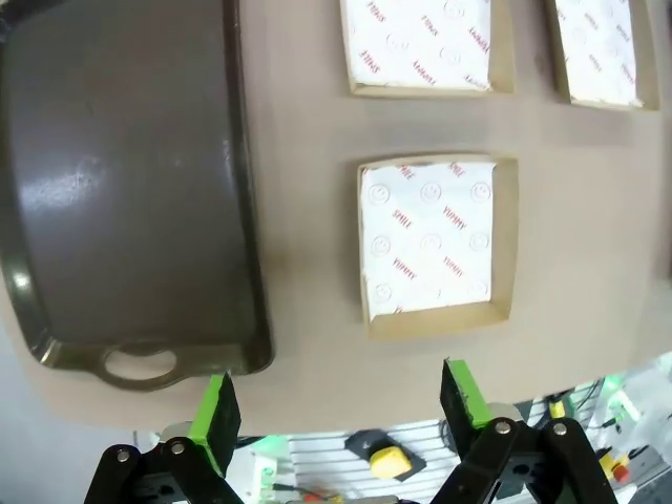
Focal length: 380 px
**Question:** Does the point at (55, 389) or the point at (198, 236) sit farther from the camera?
**Answer:** the point at (55, 389)

**Question:** What distance separates the point at (607, 84) from the camera? No need to be exact. Don't use digits.
**Answer:** twenty-seven centimetres

**Question:** The point at (56, 292) is less than 20 centimetres from camera, true? True or false?
**Answer:** false

**Question:** Give the depth of the point at (184, 219) relative to the camera. No need to be exact. Don't use digits.
**Answer:** thirty centimetres

**Question:** How much distance separates the camera from the point at (66, 446)? No need to be exact. Don't use digits.
**Answer:** one hundred forty-one centimetres

**Question:** How much distance lies between the point at (66, 446) and the point at (55, 389), point to point? No need to be exact. Don't use digits.
**Answer:** one hundred sixty-eight centimetres

**Question:** Distance of the point at (270, 213) from the lens? No need to be exact. Don't use digits.
**Answer:** thirty centimetres

